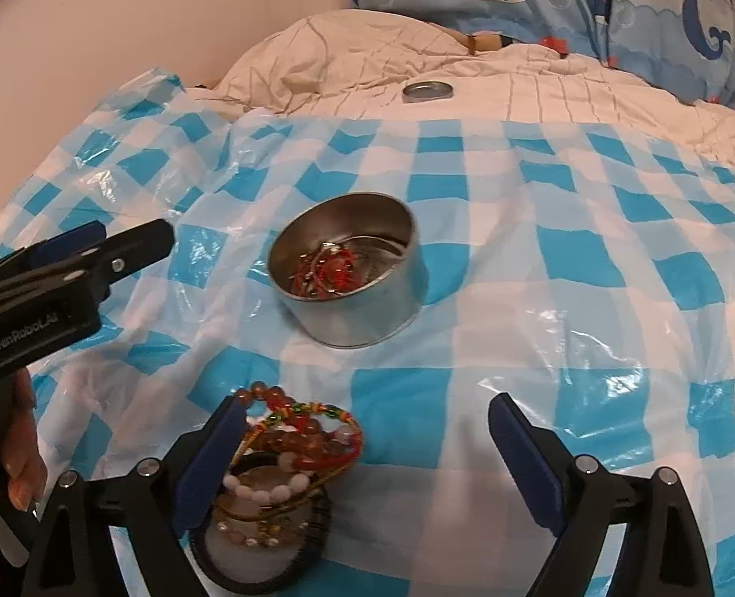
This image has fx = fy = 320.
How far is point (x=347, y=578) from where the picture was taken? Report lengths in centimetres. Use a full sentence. Point (x=347, y=578) has a depth from the camera of 10.2 centimetres.
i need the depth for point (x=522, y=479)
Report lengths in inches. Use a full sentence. From where the picture was taken, point (x=522, y=479) is about 3.1 inches away.
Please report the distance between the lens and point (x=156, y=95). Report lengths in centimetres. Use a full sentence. The distance between the lens and point (x=156, y=95) is 37.2 centimetres.
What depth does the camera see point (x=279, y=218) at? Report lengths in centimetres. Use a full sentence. The estimated depth of point (x=279, y=218) from the camera is 27.1 centimetres.
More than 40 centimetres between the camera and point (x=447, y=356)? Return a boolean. False
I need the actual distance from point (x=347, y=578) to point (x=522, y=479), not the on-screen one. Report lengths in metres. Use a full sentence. Measured in 3D, the distance from point (x=347, y=578) to point (x=522, y=479) is 0.091 metres.
